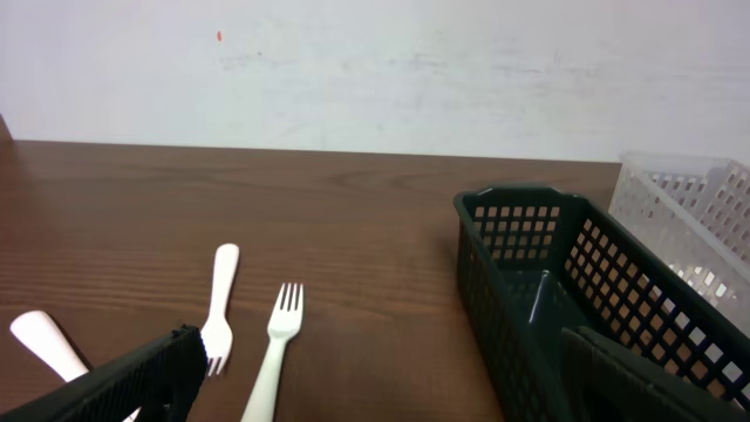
(1) If this image were split down the middle into two tiles, which tile would hold the white handle at 227,252, left or right?
Solution: left
(2) If the gripper moved sideways into the white handle at 227,252, which side of the gripper, right or left, would lead into the contact, as the camera sees it?
Solution: left
(3) A rangefinder aimed at the long handle at 261,403 accidentally measured the white handle at 227,252 instead. Is the resulting reading for the long handle at 261,403 too high or too low?
Solution: too high
(4) Suppose a half-photo thumbnail must include the utensil handle at 35,329. Which half, left or right, should it show?
Solution: left
(5) Pushed sideways the long way to the frame's border, which border does the long handle at 261,403 hit, right or left?
Solution: right
